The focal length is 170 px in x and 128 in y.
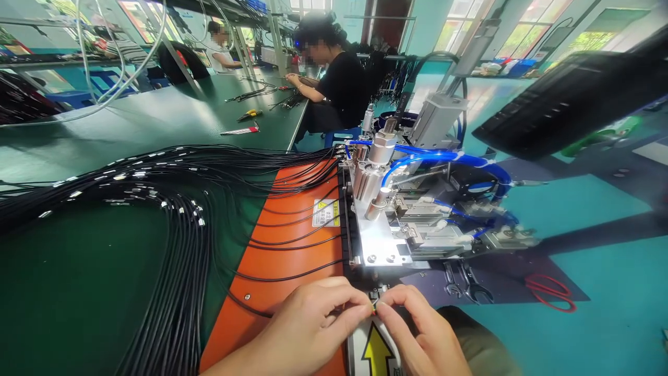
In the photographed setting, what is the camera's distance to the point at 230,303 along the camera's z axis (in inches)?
8.19

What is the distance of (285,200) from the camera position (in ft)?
1.136

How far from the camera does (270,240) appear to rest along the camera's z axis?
0.904 ft

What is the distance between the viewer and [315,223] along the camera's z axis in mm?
304

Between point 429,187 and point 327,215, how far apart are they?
0.230 m

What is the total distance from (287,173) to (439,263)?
1.489 feet

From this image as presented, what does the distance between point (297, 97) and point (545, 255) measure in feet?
4.361

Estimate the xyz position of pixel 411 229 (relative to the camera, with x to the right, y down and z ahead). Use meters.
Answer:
(0.110, 0.078, 0.243)

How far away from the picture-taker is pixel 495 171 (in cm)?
22.3

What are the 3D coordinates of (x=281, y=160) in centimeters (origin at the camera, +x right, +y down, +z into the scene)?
(-15.3, -10.8, 45.9)

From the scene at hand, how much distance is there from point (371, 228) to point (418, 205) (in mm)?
148

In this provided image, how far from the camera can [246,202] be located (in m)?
0.343

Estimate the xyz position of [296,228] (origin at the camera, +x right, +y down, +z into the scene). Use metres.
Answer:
(-0.071, 0.093, 0.295)

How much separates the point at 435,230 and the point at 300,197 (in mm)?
259

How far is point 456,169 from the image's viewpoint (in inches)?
10.54

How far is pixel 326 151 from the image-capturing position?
1.574ft

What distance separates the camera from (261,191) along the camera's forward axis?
1.197ft

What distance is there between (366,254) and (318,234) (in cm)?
11.8
